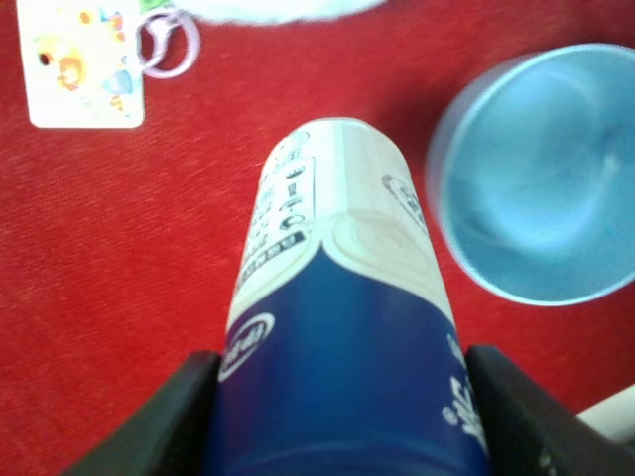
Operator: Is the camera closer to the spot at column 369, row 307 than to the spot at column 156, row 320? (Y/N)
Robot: Y
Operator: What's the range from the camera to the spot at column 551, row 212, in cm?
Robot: 32.4 cm
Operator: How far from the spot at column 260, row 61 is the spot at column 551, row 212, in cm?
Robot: 17.1 cm
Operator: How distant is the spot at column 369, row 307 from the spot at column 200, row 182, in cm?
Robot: 22.1 cm
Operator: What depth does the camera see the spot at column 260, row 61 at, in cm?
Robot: 28.9 cm
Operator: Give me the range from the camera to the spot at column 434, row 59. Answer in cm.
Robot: 29.6 cm
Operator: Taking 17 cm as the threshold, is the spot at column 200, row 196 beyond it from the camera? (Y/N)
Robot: Y
